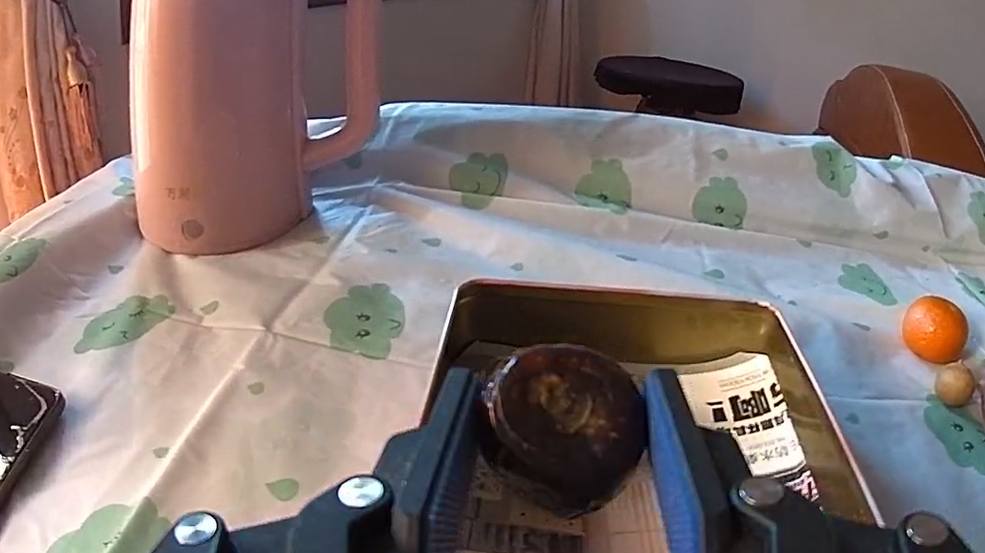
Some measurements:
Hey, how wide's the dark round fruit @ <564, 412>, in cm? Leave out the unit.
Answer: 3.3
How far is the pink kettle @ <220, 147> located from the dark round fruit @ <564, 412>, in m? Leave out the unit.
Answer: 0.312
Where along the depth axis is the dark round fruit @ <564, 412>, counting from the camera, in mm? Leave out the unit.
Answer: 105
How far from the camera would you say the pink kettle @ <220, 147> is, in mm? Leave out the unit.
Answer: 309
